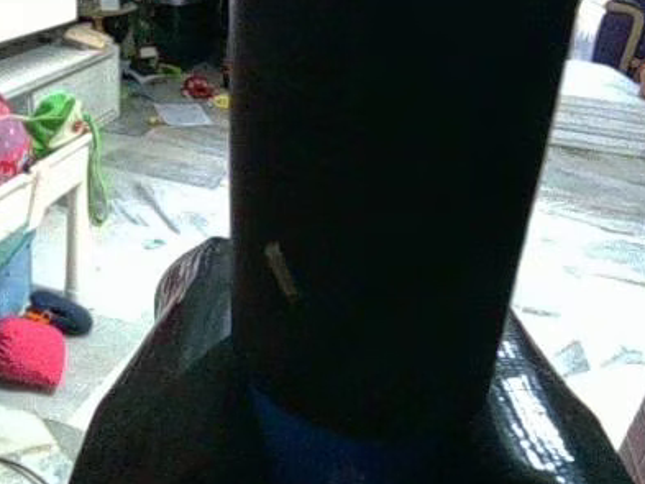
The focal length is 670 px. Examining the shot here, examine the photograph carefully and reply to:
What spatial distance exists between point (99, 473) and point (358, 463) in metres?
0.023

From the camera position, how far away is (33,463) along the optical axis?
3.333ft

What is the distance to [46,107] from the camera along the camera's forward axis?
122.5 cm

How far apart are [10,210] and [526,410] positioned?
3.589 ft

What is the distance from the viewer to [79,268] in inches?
51.43

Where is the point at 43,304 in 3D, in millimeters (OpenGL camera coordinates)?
(-558, -125, -1279)

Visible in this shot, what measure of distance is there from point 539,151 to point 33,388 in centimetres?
124.4

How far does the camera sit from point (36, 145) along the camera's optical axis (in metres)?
1.113

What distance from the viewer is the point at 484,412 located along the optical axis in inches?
2.50

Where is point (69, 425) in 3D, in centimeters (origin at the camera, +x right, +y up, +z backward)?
(-42.9, -31.1, -109.1)

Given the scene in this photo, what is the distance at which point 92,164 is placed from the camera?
126.2 cm

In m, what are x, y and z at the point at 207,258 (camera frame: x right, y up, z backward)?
(-0.014, -0.002, -0.078)

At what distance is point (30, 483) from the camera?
0.984 m

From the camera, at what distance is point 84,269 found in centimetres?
131.9

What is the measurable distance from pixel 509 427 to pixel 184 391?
0.096 feet

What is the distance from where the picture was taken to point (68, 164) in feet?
3.832

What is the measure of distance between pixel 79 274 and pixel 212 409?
1346mm
